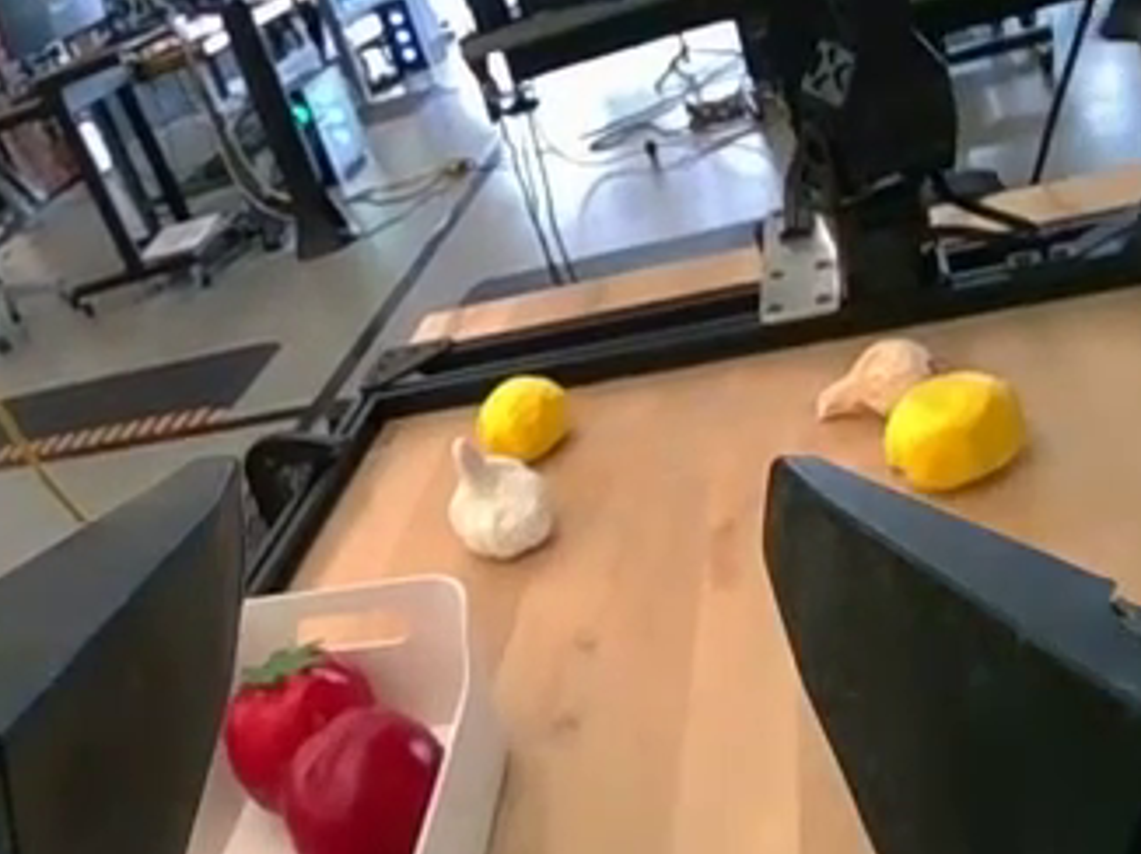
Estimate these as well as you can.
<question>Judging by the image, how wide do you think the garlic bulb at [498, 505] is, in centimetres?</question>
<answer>5.4cm</answer>
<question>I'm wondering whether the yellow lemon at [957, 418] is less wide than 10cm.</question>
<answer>yes</answer>
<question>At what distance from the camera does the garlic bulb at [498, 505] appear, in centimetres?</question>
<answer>62.5cm</answer>
